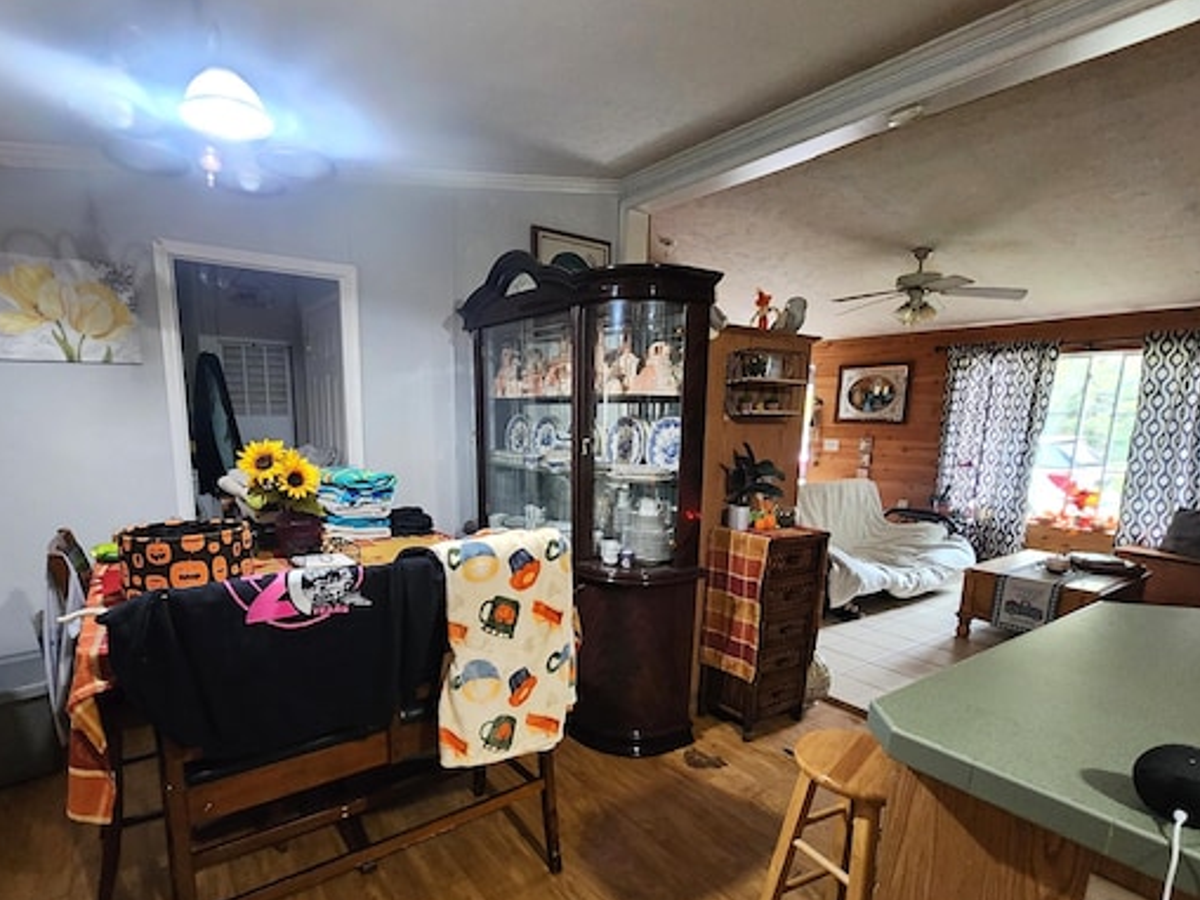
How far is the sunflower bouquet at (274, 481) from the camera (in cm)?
180.7
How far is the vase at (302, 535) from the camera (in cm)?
188.0
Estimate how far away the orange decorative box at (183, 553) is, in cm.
153.1
